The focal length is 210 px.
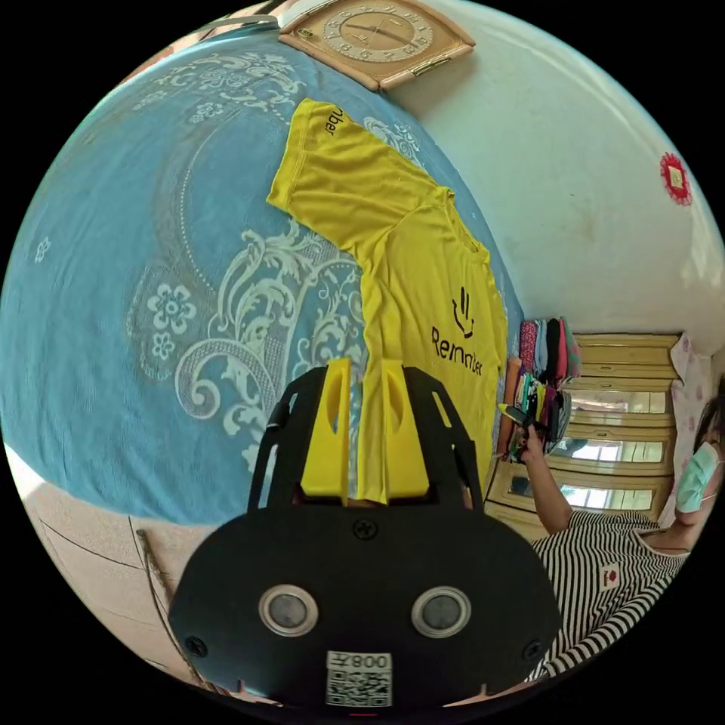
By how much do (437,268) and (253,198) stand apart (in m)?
0.463

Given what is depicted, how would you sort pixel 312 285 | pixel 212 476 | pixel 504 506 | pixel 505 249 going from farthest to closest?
pixel 504 506, pixel 505 249, pixel 312 285, pixel 212 476

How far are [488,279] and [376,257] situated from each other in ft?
2.497

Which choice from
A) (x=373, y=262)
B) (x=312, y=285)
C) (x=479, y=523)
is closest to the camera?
(x=479, y=523)

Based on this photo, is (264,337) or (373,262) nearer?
(264,337)

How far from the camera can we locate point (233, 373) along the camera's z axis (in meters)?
0.219

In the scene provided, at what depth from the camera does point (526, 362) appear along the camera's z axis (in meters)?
1.402

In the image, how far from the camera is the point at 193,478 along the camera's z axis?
18.0 cm

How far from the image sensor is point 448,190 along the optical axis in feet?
1.838

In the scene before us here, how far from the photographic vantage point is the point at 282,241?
24.7cm

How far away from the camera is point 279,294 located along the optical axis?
0.824 ft

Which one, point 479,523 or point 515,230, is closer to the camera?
point 479,523

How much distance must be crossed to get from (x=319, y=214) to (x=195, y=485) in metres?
0.399

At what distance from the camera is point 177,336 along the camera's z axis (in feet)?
0.569

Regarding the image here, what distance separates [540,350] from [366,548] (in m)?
1.961

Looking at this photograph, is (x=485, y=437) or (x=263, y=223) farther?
(x=485, y=437)

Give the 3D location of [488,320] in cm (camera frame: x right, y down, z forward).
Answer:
(53.5, -20.7, 81.0)

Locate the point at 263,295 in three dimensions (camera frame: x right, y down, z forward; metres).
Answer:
(-0.124, -0.090, 0.238)

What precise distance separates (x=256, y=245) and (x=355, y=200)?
0.200m

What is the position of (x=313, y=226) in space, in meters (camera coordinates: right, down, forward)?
(-0.074, -0.208, 0.264)

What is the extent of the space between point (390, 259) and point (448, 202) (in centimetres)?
49.1

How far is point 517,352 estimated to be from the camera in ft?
4.676

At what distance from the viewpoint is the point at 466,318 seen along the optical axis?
651 mm
